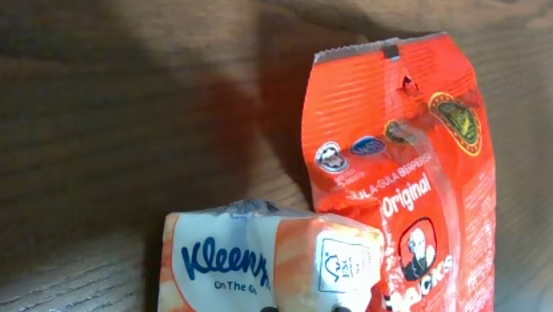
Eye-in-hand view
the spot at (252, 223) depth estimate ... 9.4 centimeters.
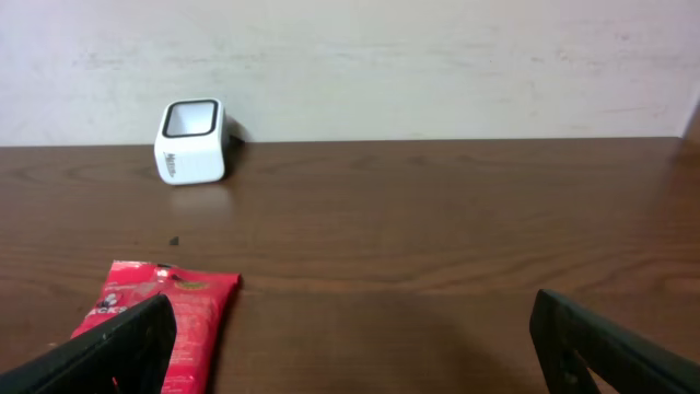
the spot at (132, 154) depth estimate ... 59.0 centimeters.
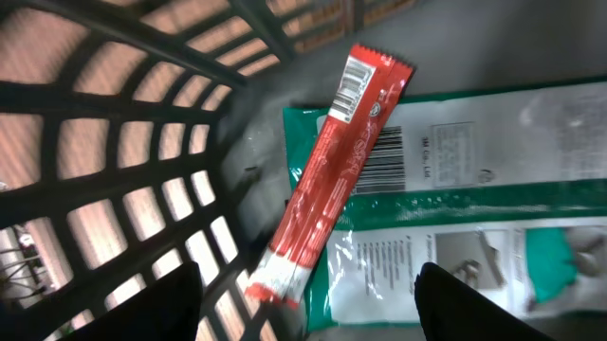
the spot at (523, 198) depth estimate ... 16.5 centimeters.
